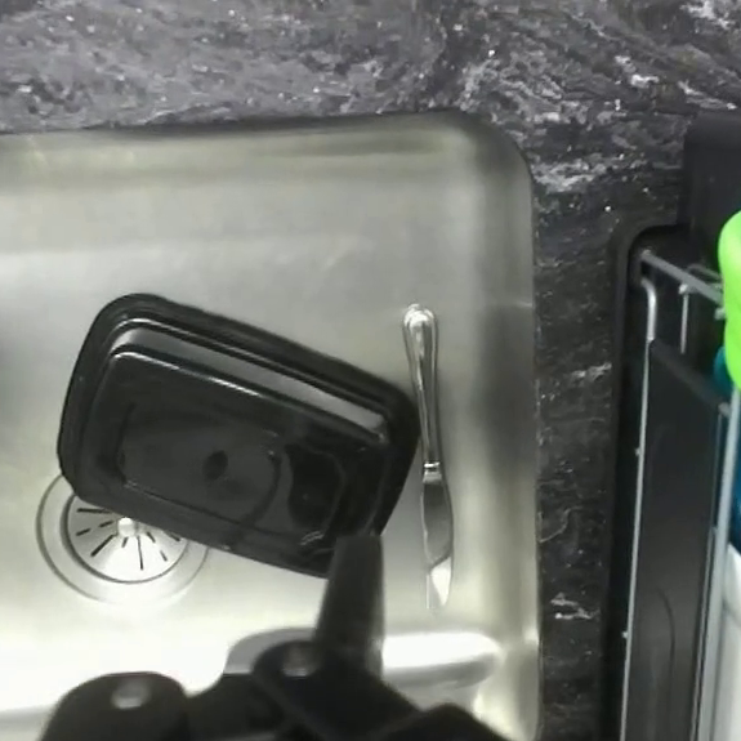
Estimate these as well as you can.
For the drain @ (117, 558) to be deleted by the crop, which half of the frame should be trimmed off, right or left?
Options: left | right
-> left
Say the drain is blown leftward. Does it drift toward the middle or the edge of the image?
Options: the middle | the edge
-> the edge
